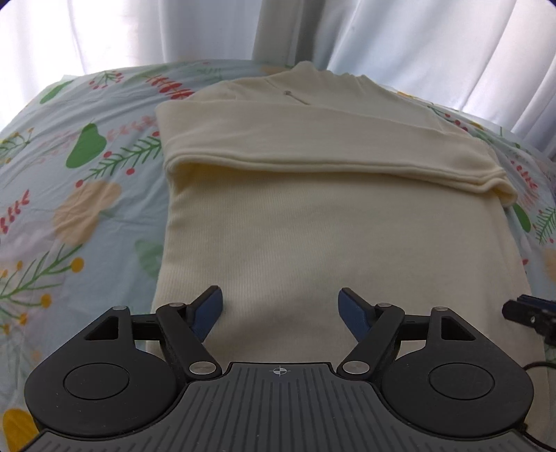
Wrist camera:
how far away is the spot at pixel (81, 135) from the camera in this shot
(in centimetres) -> 25.1 cm from the camera.
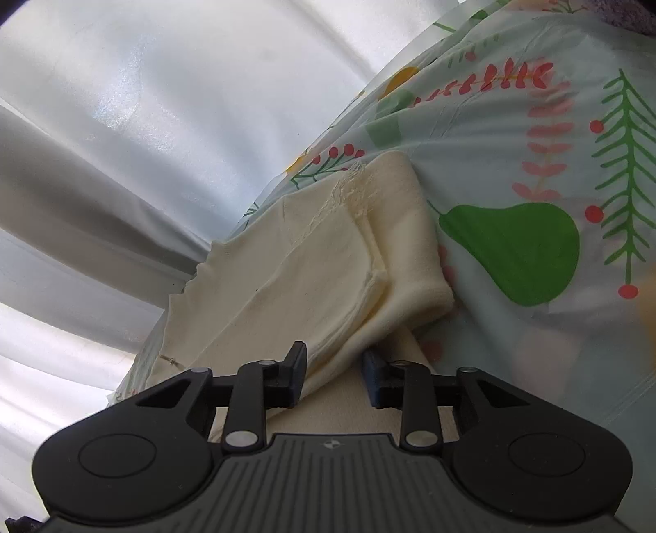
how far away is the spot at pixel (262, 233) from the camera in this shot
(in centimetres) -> 30.4 cm from the camera.
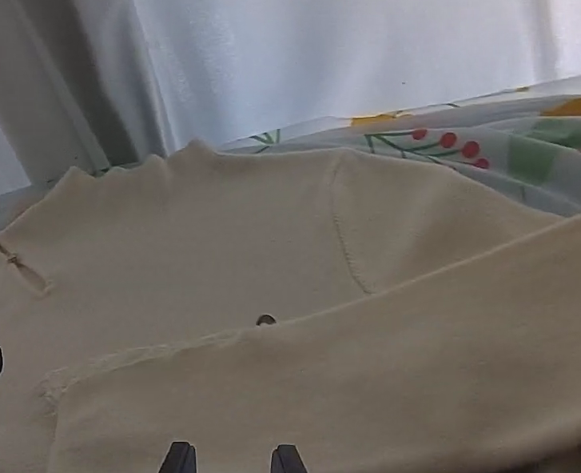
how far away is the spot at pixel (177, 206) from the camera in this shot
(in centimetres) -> 40.1 cm from the camera.
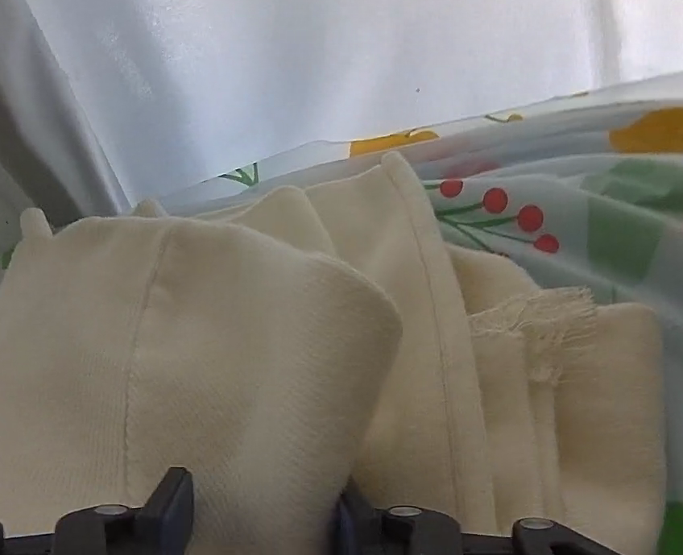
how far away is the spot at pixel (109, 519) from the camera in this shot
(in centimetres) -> 8.4 cm from the camera.
